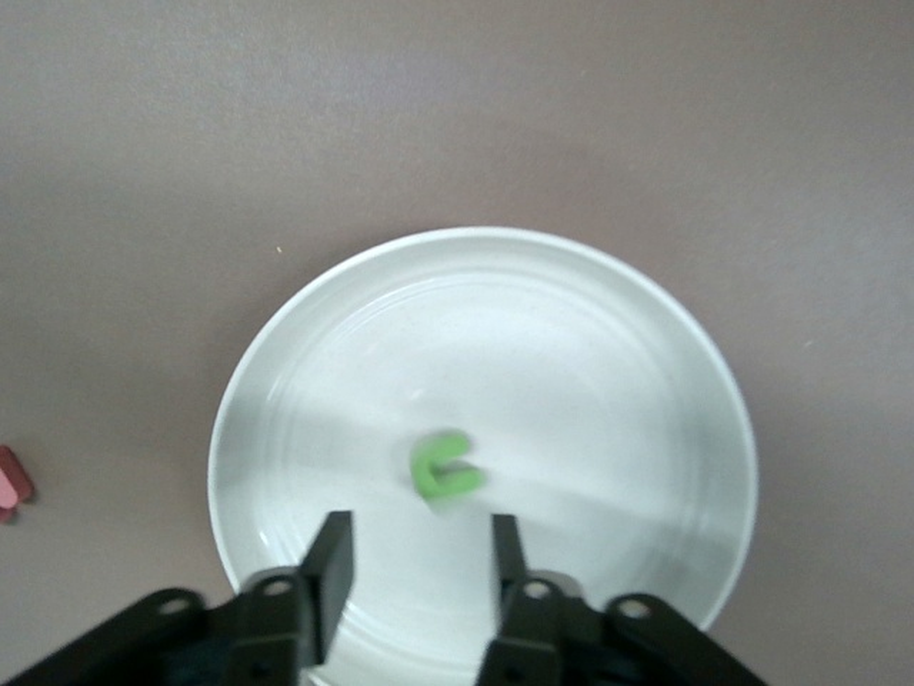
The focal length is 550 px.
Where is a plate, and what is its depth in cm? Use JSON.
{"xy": [597, 406], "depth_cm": 21.2}
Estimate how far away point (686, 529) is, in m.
0.212
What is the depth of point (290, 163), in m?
0.205
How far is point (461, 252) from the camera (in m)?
0.189
